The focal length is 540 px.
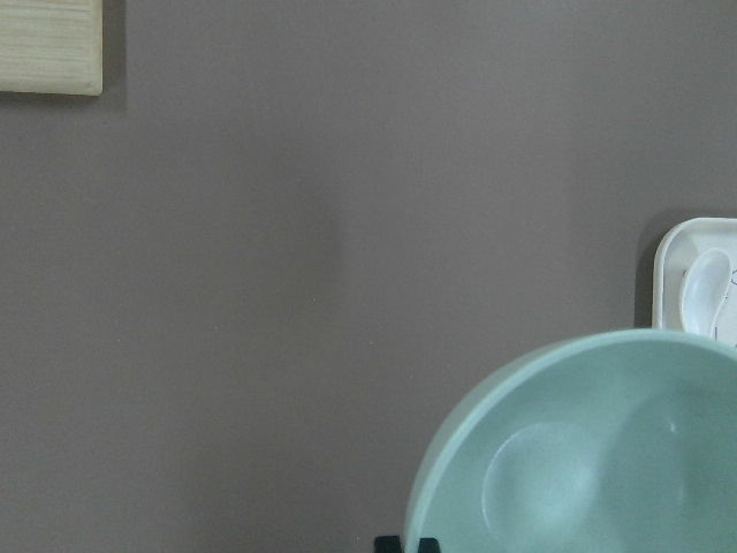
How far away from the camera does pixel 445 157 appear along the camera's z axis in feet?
1.140

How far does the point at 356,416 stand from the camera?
0.343 m

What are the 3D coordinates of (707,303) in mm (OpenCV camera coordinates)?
(237, 17, 374)

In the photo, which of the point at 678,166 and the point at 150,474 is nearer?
the point at 150,474

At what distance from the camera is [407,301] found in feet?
1.136

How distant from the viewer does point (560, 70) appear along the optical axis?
0.360m

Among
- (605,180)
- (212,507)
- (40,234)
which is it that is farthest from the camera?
(605,180)

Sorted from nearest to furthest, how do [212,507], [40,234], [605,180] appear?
[40,234] < [212,507] < [605,180]

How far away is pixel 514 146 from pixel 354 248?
0.127m

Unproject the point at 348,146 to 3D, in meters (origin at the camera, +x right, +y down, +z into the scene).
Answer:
(-0.013, -0.083, 0.335)

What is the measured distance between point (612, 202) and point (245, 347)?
265 millimetres

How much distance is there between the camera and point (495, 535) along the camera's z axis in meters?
0.203

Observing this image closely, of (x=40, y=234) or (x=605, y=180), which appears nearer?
(x=40, y=234)

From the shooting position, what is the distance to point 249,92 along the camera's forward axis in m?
0.322

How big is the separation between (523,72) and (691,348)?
234 millimetres

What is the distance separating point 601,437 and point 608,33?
29.0cm

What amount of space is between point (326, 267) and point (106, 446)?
167 mm

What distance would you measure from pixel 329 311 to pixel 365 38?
0.565ft

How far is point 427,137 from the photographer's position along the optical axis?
34.5 centimetres

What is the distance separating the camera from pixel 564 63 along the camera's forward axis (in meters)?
0.361

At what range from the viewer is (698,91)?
381 millimetres

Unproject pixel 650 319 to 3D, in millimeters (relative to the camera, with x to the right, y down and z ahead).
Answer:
(200, 28, 381)

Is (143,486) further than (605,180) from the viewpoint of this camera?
No
